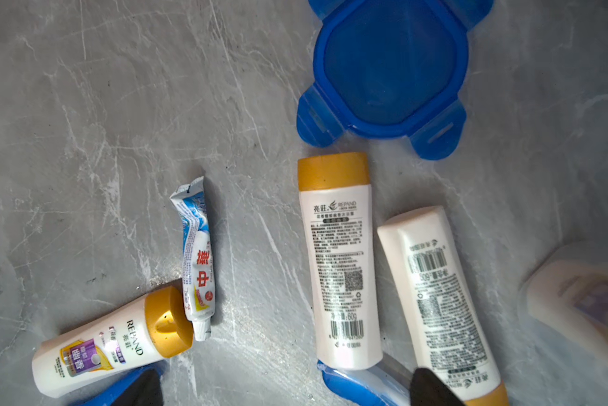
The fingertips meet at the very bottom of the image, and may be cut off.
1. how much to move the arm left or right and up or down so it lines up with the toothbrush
2 in to the right and 4 in down
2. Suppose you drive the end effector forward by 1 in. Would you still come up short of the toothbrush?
yep
